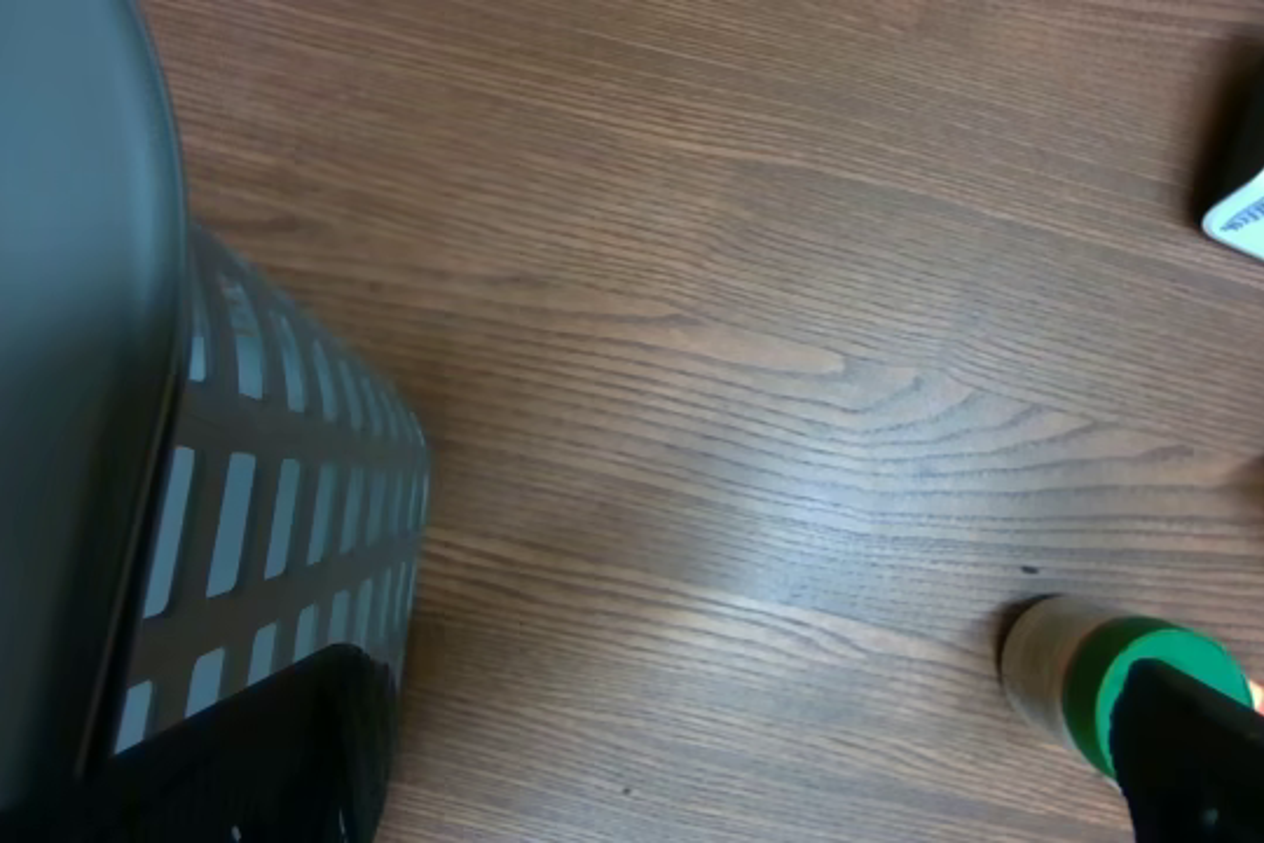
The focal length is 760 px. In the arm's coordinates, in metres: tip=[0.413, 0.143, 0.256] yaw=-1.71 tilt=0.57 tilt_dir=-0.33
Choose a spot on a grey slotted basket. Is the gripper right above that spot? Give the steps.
Grey slotted basket: at (279, 572)
Where the gripper would land: (678, 551)
Gap right in the image ≈ -0.096 m
Gap up in the image ≈ 0.006 m, ignoring height (the point only appears below the landing spot because of the viewpoint)
Image right, in the arm's axes = (cos(yaw), sin(yaw)) = (cos(-1.71), sin(-1.71)) = (-0.139, -0.990)
Image up, in the arm's axes = (-sin(yaw), cos(yaw)) = (0.990, -0.139)
Move = gap right × image right + gap up × image up = -0.096 × (-0.139, -0.990) + 0.006 × (0.990, -0.139) = (0.019, 0.094) m
New position = tip + move = (0.413, 0.143) + (0.019, 0.094) = (0.432, 0.237) m
Length of the move = √(0.019² + 0.094²) = 0.096 m
Lined up (within 0.02 m)? 0.096 ≥ 0.02, so no
